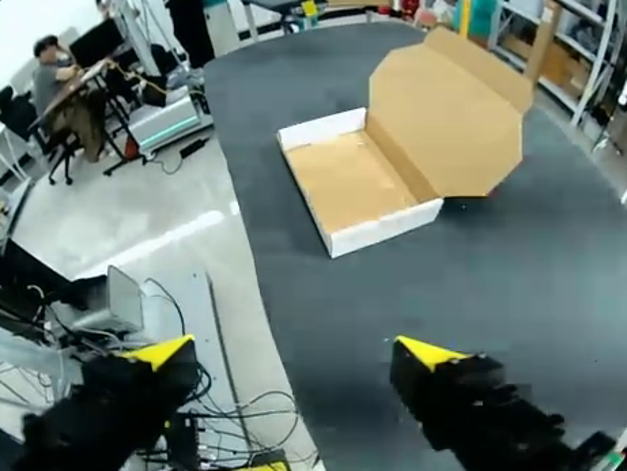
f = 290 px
If I'm looking through this camera, how far away is the surface at (60, 221), in centimeters? Format: JSON
=> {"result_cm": 150.7}
If I'm looking through this camera, how far away is the surface at (342, 267), in centimeters? Format: JSON
=> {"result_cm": 32.2}
If I'm looking through this camera, how far away is the surface at (532, 252), in centimeters? Format: JSON
=> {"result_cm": 30.3}
If I'm looking through this camera, how far away is the surface at (327, 108), in centimeters? Format: JSON
=> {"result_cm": 48.5}
If I'm looking through this camera, how far away is the surface at (255, 168), in centimeters? Format: JSON
=> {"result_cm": 41.8}
If I'm looking through this camera, how far away is the surface at (361, 445), in centimeters? Format: JSON
=> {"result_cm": 22.0}
